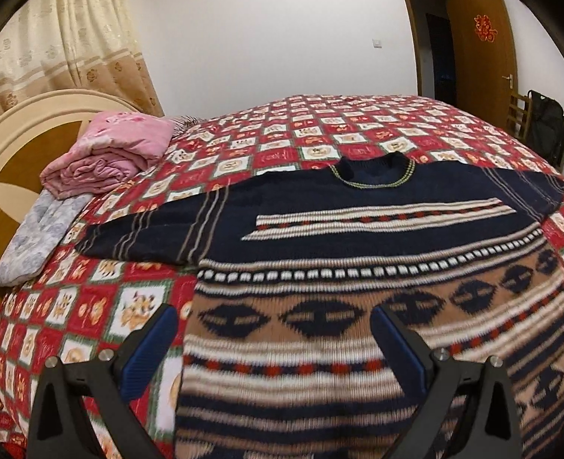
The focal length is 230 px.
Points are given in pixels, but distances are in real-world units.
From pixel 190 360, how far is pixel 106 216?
493mm

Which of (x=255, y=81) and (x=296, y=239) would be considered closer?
(x=296, y=239)

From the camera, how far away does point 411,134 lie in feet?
1.65

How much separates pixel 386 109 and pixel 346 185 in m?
0.66

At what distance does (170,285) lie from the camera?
0.24 metres

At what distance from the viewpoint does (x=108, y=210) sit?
1.532 feet

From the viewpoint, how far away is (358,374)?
0.14 m

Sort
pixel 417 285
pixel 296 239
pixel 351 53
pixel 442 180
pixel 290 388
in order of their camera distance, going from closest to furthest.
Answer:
1. pixel 290 388
2. pixel 417 285
3. pixel 296 239
4. pixel 442 180
5. pixel 351 53

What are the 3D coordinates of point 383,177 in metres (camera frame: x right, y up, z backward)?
(0.169, 0.088, -0.349)

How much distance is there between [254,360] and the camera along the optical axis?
15.6 cm

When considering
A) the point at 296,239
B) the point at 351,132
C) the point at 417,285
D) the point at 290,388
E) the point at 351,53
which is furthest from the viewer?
the point at 351,53

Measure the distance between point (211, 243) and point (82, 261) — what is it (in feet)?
1.00

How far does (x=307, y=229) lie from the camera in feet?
0.89

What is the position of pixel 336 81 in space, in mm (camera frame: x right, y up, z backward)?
(508, 1358, -1755)

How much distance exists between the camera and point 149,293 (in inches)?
9.38

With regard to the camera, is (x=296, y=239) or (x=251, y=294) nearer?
(x=251, y=294)

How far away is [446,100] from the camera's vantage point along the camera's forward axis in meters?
2.74

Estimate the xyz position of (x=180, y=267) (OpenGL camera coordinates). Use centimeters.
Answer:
(-12.8, -4.7, -26.6)

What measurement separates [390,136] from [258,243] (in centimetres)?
47.1

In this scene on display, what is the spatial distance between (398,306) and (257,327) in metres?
0.12

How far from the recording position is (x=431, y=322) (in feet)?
0.50

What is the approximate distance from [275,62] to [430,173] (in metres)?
1.89

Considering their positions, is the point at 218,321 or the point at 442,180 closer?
the point at 218,321
